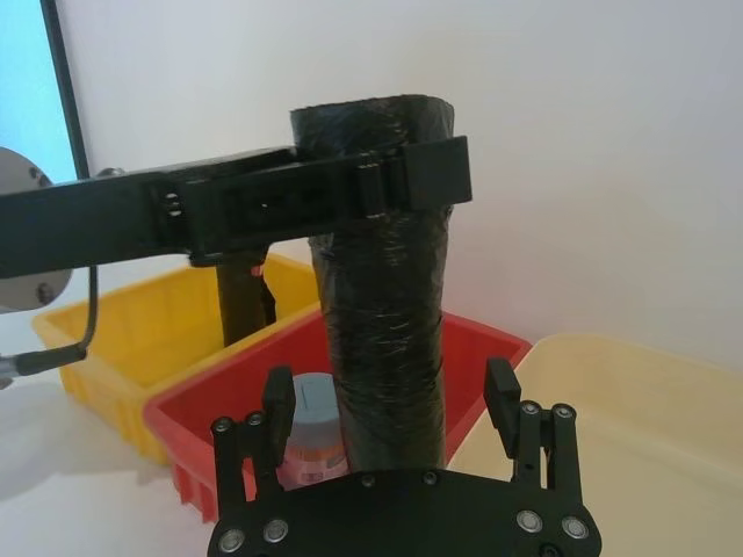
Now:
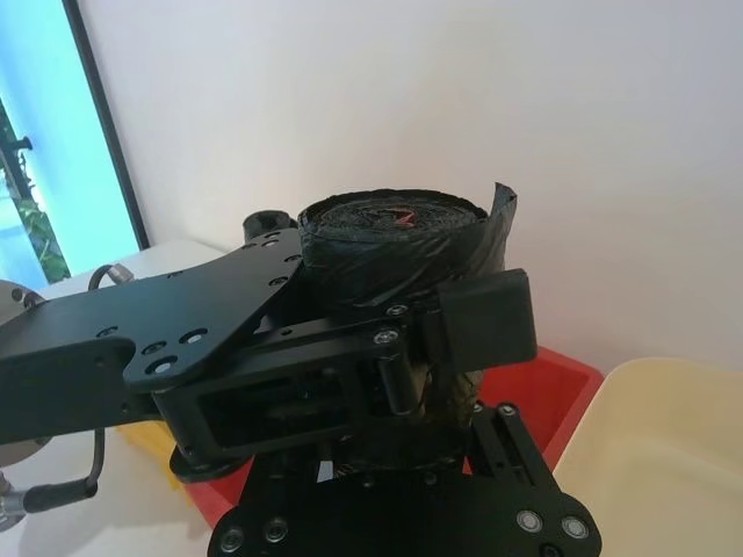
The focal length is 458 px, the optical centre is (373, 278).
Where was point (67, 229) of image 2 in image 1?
hidden
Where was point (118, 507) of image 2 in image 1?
[65, 457]
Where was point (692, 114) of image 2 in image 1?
[609, 125]
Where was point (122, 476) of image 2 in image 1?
[70, 430]
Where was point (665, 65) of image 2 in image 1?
[589, 83]
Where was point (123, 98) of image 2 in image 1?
[90, 83]
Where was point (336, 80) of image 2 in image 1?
[307, 79]
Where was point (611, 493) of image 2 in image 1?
hidden
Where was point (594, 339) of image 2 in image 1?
[527, 325]
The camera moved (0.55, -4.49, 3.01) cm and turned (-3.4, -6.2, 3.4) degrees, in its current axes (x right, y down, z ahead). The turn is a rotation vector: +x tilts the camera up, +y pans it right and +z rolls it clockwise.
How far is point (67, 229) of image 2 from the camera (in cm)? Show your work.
Match in image 1: hidden, so can't triangulate
Depth by eye ≈ 119.9 cm
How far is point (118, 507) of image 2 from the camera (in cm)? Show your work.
Match in image 1: (65, 457)
Lens distortion: small
Without the rotation = (65, 457) rotated by (3.4, 6.2, -3.4) degrees = (147, 432)
Disparity in y = 432 − 507 = -75 px
Pixels from centre = 432 − 278 = 154 px
Depth = (focal length × move down − pixels from centre × move ahead) / disparity = (458 × (-4.49) − 154 × 3.01) / (-75) = (-2056.42 − 463.54) / (-75) = -2519.96 / (-75) = 33.6 cm
